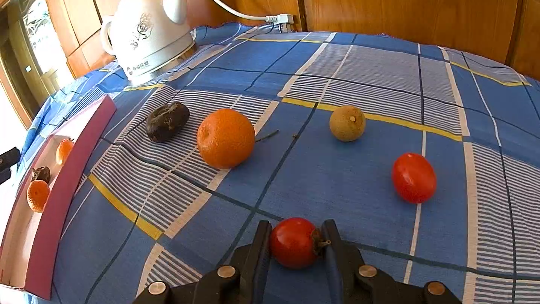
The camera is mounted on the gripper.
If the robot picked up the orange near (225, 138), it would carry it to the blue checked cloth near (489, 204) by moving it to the right in the frame.
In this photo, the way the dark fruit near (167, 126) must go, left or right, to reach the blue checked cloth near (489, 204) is right.
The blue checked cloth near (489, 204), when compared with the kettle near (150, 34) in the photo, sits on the right.
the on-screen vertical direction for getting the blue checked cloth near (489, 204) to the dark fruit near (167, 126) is up
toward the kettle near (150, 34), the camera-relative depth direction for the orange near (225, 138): farther
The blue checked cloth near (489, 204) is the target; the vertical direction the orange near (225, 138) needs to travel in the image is down.
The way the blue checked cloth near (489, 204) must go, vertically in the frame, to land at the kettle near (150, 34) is up.
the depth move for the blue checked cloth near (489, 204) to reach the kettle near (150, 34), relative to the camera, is farther
